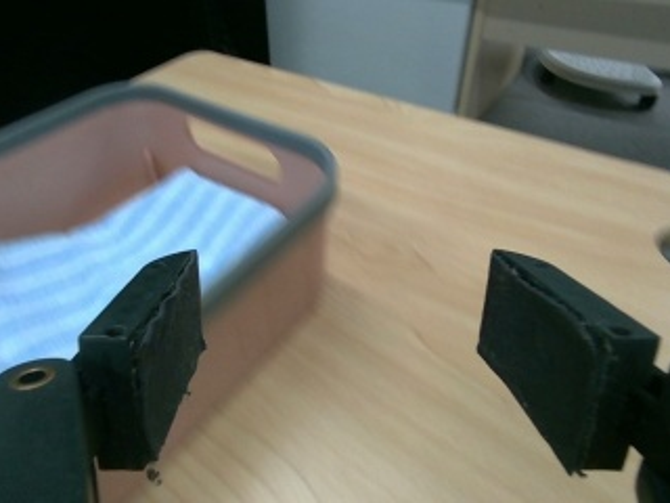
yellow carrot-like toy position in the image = Not visible.
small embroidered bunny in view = No.
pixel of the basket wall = <260, 271>
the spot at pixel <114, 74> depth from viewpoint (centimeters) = 121.4
